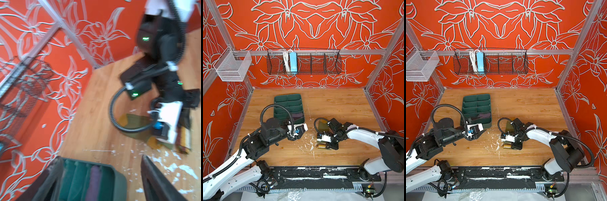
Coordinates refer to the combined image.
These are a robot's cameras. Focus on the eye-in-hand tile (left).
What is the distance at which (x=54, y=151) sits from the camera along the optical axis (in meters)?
0.669

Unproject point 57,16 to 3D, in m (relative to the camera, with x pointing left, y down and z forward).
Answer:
(0.277, -0.508, 0.709)

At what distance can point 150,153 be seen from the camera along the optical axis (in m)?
0.358

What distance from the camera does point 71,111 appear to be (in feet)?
2.537

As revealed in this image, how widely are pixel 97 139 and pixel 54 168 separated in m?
0.456

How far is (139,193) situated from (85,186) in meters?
0.167

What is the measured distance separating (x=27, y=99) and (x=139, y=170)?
584 mm

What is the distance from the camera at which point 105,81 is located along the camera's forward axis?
0.733 m

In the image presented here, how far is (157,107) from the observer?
29.3 cm

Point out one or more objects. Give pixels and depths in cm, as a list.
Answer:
- purple strip (94, 179): 35.6 cm

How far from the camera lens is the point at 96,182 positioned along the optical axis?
0.351m

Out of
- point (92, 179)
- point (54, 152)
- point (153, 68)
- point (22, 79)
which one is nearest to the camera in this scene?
point (153, 68)

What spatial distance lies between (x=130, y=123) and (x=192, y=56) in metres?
0.347

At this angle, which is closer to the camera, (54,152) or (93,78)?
(54,152)

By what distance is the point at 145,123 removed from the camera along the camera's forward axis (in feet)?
1.375

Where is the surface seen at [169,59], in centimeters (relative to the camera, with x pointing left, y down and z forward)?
(-13.2, -7.3, 21.4)

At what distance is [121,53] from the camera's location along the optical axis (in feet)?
2.647

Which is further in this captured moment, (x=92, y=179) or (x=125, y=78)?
(x=92, y=179)
